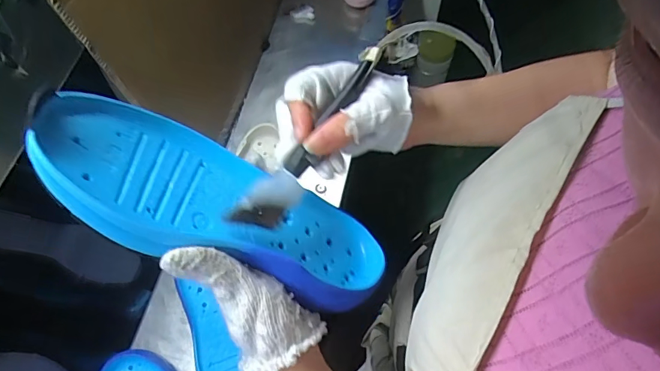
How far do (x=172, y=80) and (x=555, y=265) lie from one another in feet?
5.117

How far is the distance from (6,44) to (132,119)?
13.0cm

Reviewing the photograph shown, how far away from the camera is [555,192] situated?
245 mm

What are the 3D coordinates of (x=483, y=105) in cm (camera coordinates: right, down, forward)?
(12.8, -6.6, 36.0)

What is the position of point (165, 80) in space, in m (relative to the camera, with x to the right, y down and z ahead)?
(-0.580, -0.374, 1.577)

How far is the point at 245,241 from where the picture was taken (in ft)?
0.989

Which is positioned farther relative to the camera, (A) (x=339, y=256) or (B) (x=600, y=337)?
(A) (x=339, y=256)

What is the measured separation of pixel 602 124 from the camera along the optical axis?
10.04 inches

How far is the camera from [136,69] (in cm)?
153.9

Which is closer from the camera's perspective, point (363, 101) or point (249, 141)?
point (363, 101)

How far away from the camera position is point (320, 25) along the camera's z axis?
34.68 inches

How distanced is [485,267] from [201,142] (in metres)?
0.216

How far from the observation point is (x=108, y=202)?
0.260m

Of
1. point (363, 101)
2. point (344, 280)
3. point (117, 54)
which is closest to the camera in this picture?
point (363, 101)

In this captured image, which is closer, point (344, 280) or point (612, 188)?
point (612, 188)

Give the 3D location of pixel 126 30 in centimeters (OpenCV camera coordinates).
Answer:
(-62.3, -47.6, 136.8)

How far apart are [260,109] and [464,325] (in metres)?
0.607

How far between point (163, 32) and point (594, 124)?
53.69 inches

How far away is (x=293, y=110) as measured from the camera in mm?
311

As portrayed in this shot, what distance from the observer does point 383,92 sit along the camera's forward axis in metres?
0.315

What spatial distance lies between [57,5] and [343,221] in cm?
30.1

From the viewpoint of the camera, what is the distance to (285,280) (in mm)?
314

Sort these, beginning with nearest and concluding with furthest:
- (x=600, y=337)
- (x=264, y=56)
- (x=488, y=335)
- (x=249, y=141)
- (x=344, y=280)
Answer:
(x=600, y=337) < (x=488, y=335) < (x=344, y=280) < (x=249, y=141) < (x=264, y=56)
